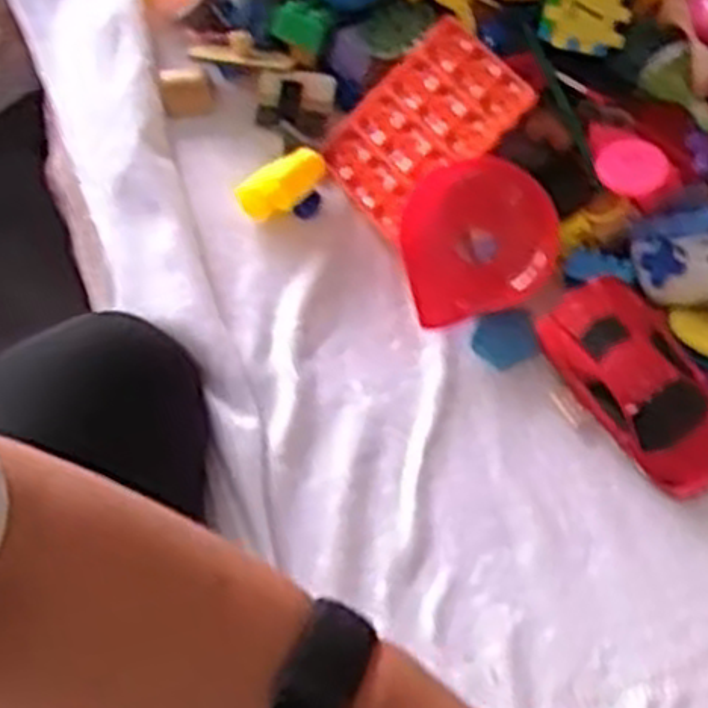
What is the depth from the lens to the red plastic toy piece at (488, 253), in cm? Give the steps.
Edge pixels: (476, 157), (476, 319)
Actual span across the view: about 9.7 cm
Apparent span = 319 - 157 = 162 px
Focal length: about 1180 px
Distance = focal length * actual span / apparent span = 1180 * 9.7 / 162 = 70.7 cm
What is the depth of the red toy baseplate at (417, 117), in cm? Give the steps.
Edge pixels: (353, 205), (503, 60)
Actual span across the view: about 13.1 cm
Apparent span = sqrt((503 - 353)^2 + (205 - 60)^2) = 209 px
Distance = focal length * actual span / apparent span = 1180 * 13.1 / 209 = 74.0 cm
